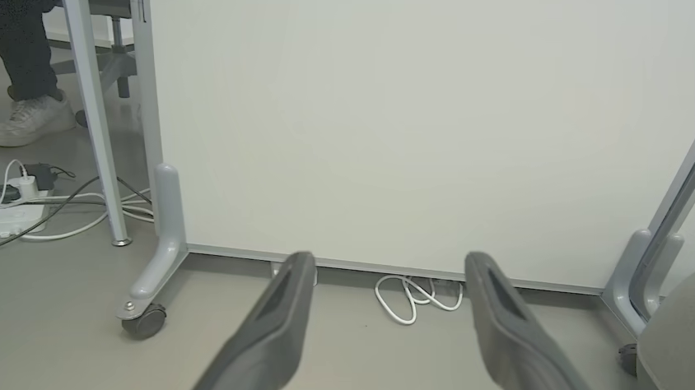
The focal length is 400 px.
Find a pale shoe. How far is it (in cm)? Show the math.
Location: (29, 120)
Opposite edges: (20, 101), (35, 141)
Size in pixels = √((35 − 20)² + (141 − 101)²) = 43 px
Real size ≈ 13.8 cm
Distance = focal length × real size ÷ size in pixels = 400 × 13.8 ÷ 43 = 128.4 cm
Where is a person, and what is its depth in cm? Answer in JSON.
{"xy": [9, 34], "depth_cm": 113.0}
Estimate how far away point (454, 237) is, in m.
0.831
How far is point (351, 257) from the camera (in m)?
0.844
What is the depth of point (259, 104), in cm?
67.5
